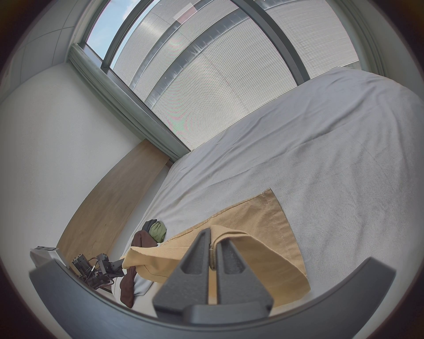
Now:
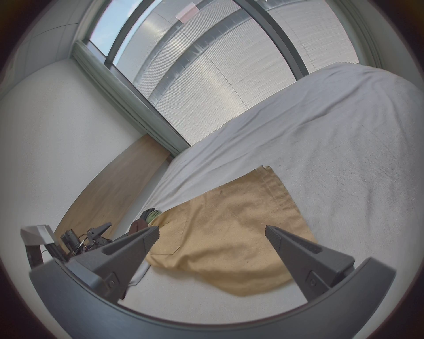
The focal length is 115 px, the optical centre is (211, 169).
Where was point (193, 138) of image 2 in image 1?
[192, 142]
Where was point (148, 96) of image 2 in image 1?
[145, 97]
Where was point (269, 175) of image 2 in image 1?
[270, 199]
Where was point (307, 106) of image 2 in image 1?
[309, 119]
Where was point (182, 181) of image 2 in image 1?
[183, 192]
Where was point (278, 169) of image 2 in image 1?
[278, 192]
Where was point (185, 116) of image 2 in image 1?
[184, 121]
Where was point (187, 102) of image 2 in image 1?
[185, 107]
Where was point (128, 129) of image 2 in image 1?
[127, 135]
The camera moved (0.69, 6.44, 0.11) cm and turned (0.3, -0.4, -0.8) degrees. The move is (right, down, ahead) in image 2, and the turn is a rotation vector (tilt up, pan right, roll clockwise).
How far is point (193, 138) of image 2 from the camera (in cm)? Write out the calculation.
In image 1: (192, 142)
Lens distortion: small
Without the rotation = (192, 142) rotated by (-0.3, 0.4, 0.8) degrees = (193, 142)
Disparity in y = 142 - 138 = 4 px, too small to triangulate
Estimated depth ≈ 132.0 cm
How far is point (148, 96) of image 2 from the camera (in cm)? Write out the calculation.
In image 1: (145, 97)
Lens distortion: too large to triangulate
Estimated depth ≈ 107.8 cm
